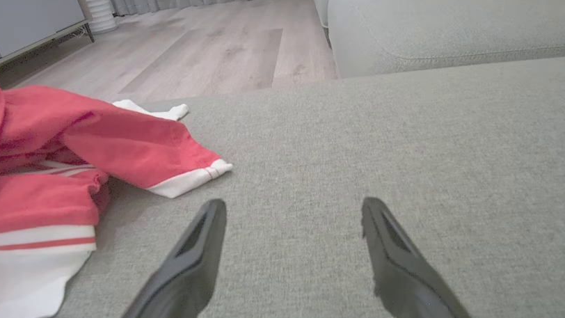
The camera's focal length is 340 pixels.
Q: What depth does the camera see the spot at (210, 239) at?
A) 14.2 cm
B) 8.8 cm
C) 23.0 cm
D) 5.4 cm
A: B
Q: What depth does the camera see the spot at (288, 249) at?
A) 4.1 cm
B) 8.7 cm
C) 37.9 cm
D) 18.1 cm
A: D
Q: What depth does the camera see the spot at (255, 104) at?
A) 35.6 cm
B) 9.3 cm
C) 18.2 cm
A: A
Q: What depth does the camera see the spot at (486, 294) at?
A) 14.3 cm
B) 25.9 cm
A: A
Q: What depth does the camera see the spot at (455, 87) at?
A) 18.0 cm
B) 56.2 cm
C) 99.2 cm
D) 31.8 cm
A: D
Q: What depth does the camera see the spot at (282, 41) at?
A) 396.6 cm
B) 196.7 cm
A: B
